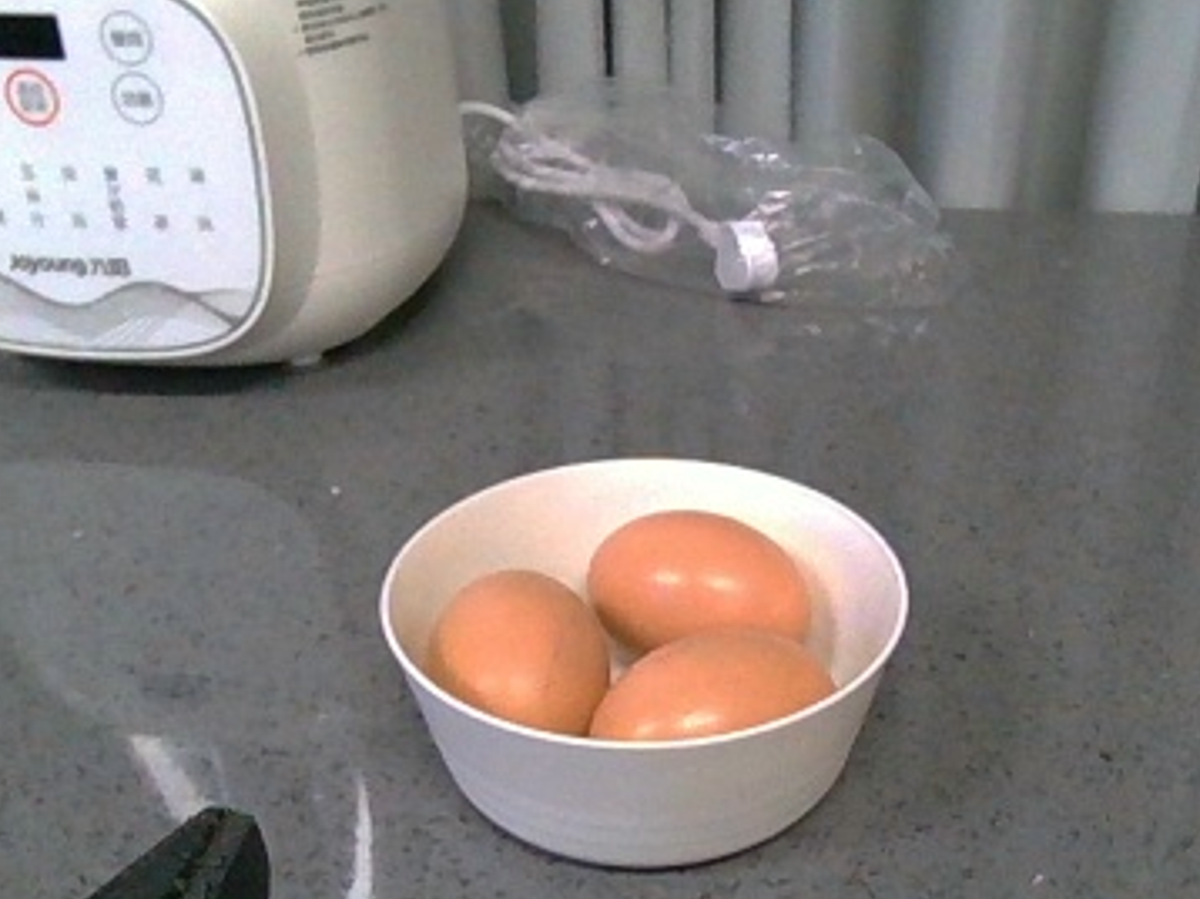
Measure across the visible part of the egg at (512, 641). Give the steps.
Physical span ≈ 4.2 cm
Edges: (446, 608), (605, 687)
Span in pixels = √((605 - 446)² + (687 - 608)²) = 178 px
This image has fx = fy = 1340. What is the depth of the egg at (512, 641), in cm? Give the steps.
Depth = focal length · physical span / span in pixels = 1340 · 4.2 / 178 = 31.6 cm
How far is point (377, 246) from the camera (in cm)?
50.4
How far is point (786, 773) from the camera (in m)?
0.275
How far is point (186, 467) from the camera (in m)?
0.455
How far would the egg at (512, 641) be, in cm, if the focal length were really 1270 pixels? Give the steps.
Depth = focal length · physical span / span in pixels = 1270 · 4.2 / 178 = 30.0 cm
